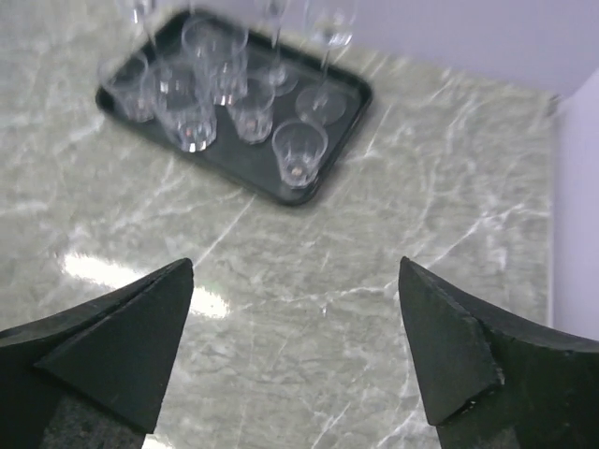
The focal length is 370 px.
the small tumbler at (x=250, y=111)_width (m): 0.06
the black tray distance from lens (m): 0.50
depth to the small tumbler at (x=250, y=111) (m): 0.52
